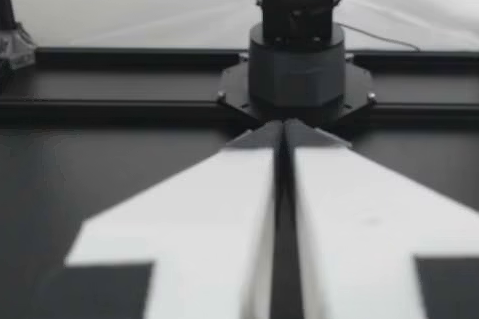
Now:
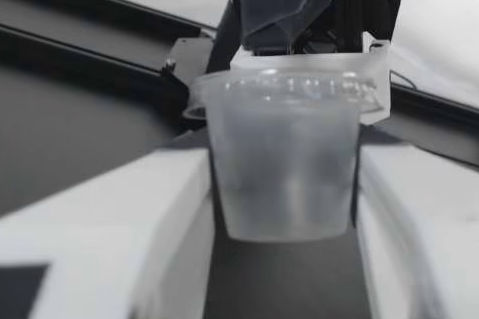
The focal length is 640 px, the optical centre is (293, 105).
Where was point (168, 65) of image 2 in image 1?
[220, 96]
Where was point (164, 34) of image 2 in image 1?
[212, 69]
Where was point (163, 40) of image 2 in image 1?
[213, 75]
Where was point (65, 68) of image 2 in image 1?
[151, 119]
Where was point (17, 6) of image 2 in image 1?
[104, 80]
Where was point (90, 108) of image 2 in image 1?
[176, 144]
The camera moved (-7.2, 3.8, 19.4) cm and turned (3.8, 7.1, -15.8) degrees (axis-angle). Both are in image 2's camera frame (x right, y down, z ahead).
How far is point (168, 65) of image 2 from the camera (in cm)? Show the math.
In image 1: (220, 96)
Lens distortion: small
With the camera's turn undone = (220, 96) rotated by (-3.8, -7.1, 15.8) degrees = (139, 107)
Disparity in y = 107 - 65 = 42 px
Pixels from centre = 107 - 105 = 2 px
Depth = (focal length * move down - pixels from centre * move ahead) / disparity = (640 * 3.8 - 2 * 19.4) / 42 = (2432 - 38.8) / 42 = 2393.2 / 42 = 57.0 cm
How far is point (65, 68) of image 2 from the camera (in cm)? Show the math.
In image 1: (151, 119)
Lens distortion: small
With the camera's turn undone = (151, 119) rotated by (-3.8, -7.1, 15.8) degrees = (61, 110)
Disparity in y = 110 - 68 = 42 px
Pixels from centre = 110 - 105 = 5 px
Depth = (focal length * move down - pixels from centre * move ahead) / disparity = (640 * 3.8 - 5 * 19.4) / 42 = (2432 - 97) / 42 = 2335 / 42 = 55.6 cm
